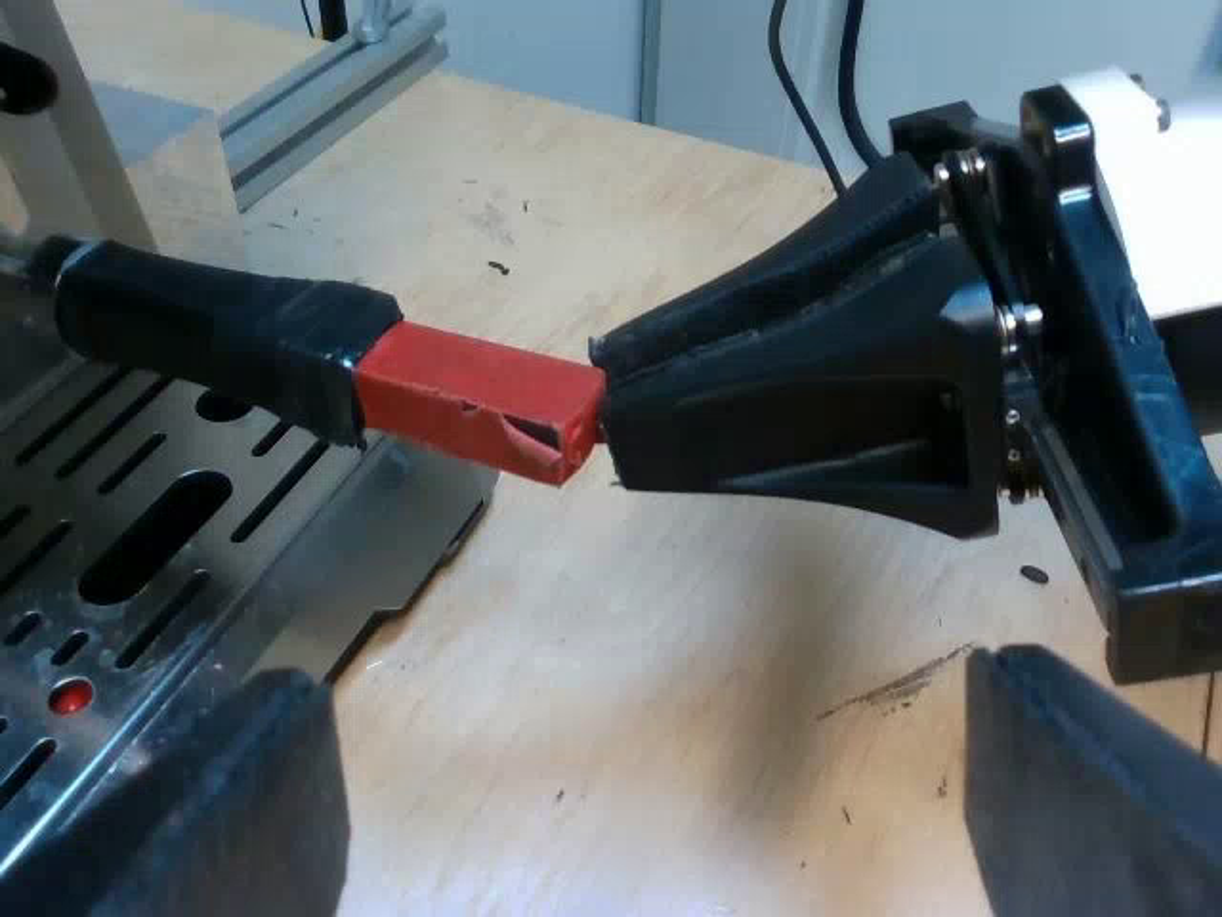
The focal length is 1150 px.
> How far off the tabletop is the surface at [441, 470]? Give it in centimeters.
4.0
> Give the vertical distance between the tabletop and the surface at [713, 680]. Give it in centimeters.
0.0
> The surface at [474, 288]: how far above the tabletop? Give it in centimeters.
0.0
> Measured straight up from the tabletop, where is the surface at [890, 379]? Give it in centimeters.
18.5
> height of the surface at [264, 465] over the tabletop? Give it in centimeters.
5.6
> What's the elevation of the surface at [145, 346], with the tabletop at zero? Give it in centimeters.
14.9
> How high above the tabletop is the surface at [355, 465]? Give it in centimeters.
5.5
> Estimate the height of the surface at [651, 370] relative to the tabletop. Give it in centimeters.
17.0
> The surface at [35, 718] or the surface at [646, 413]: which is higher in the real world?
surface at [646, 413]
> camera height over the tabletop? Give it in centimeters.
30.5
